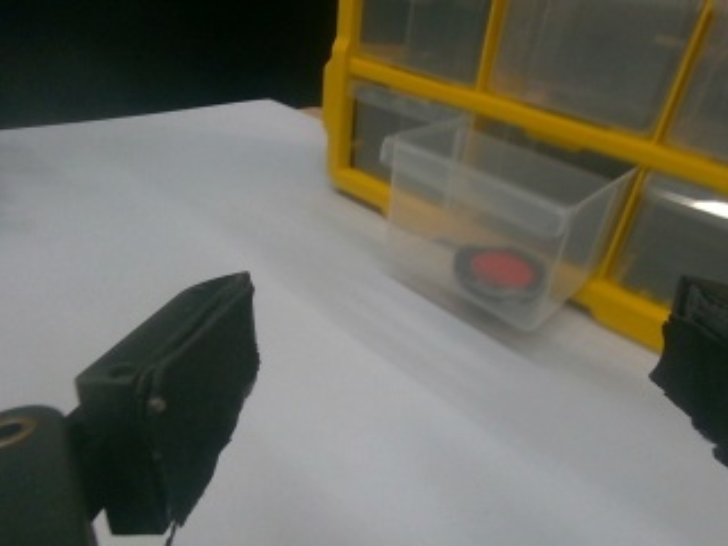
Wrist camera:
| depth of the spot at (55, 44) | 535mm |
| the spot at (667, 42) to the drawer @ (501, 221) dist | 134mm |
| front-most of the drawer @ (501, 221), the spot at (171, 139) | the drawer @ (501, 221) |
